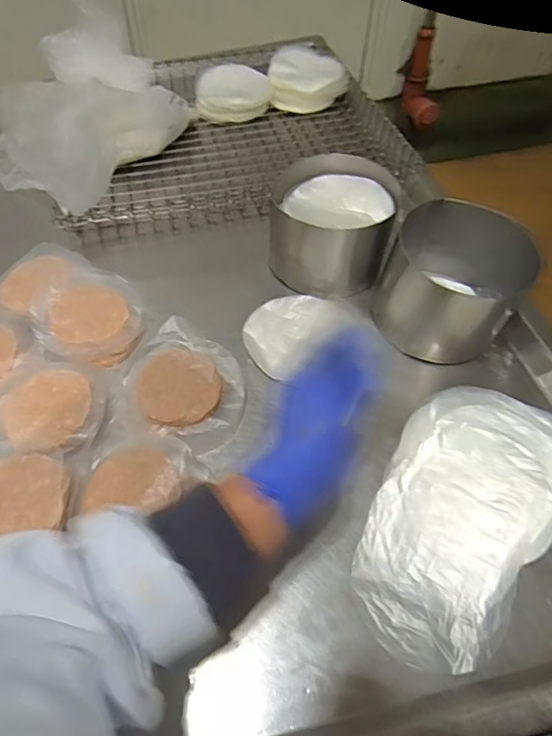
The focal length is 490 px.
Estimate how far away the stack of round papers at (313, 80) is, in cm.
87.1
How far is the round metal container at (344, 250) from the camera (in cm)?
60.0
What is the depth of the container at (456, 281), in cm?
53.9
